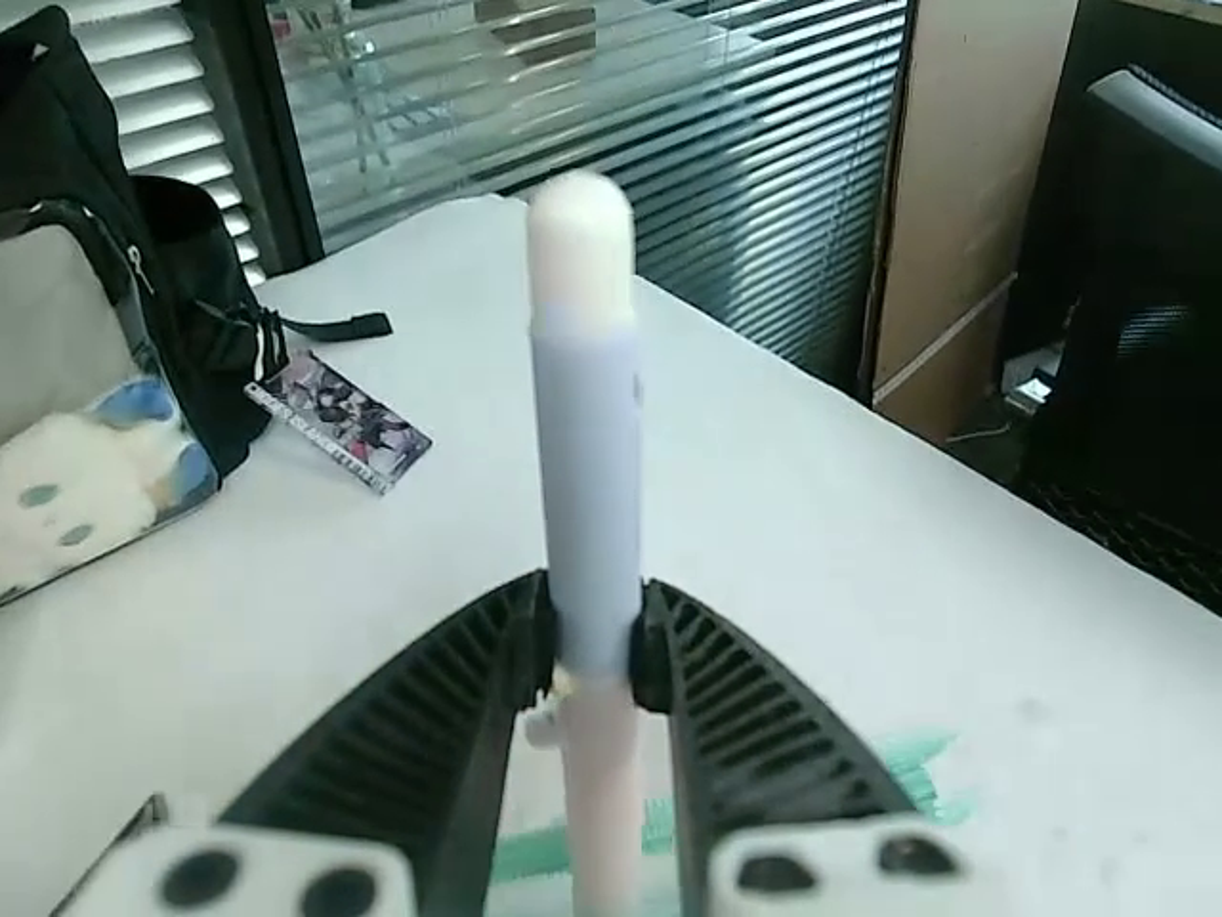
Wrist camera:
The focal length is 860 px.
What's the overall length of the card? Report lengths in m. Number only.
0.094
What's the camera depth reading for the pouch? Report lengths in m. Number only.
0.382
